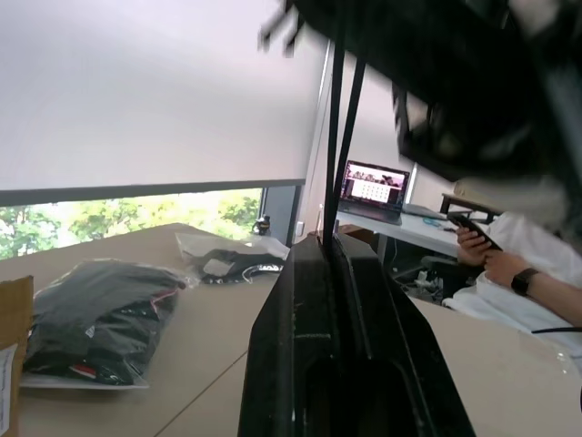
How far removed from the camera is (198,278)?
548 mm

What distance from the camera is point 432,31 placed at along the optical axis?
0.078m

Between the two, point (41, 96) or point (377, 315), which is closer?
point (377, 315)

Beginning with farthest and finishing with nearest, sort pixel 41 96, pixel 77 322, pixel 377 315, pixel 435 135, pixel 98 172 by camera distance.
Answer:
pixel 98 172, pixel 41 96, pixel 77 322, pixel 435 135, pixel 377 315

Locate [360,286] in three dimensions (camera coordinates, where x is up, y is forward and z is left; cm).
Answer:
(-1.2, 6.8, -1.3)

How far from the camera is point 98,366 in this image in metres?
0.292

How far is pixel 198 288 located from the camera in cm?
53.0

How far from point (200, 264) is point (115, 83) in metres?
0.437

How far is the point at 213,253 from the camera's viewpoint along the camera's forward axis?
2.022ft

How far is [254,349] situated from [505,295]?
100.3 centimetres

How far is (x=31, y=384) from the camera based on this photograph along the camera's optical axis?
0.281 metres

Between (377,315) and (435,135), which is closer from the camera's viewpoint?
(377,315)

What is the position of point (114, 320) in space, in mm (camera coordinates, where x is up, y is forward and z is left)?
(-92, 333, 165)

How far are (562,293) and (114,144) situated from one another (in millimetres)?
1060

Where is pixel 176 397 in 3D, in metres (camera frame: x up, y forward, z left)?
(-0.157, 0.318, 0.102)

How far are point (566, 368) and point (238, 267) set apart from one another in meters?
0.493

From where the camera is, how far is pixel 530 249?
0.943 m

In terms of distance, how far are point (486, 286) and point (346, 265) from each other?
99.9cm

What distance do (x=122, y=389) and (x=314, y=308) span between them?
0.942 feet

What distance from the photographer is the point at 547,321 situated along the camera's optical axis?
2.752ft

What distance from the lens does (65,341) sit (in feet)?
0.982

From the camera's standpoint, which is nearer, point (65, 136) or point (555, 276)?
point (65, 136)

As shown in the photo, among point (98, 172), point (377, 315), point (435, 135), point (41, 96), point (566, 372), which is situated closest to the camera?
point (377, 315)
